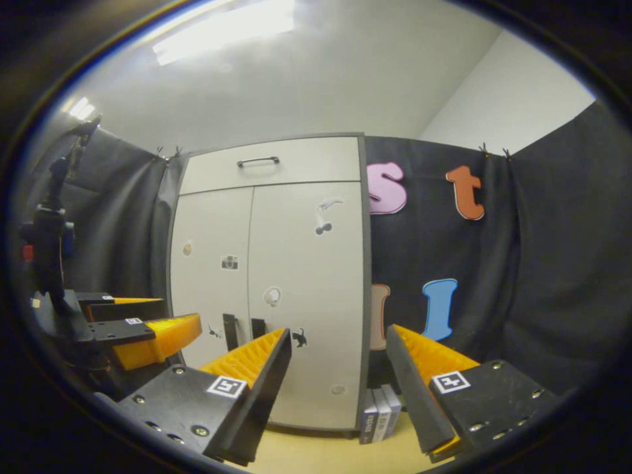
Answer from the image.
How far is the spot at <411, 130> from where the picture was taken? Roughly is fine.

2079 mm

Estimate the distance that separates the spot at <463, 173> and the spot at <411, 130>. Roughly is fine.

1841 mm

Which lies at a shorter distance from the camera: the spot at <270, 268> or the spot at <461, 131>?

the spot at <270, 268>

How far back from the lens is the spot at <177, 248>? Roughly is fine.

484 mm

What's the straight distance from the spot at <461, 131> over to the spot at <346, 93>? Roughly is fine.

1131 mm

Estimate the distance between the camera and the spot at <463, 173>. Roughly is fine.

733 mm

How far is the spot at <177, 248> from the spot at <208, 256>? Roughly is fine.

113 mm

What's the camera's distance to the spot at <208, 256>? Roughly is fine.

471 mm

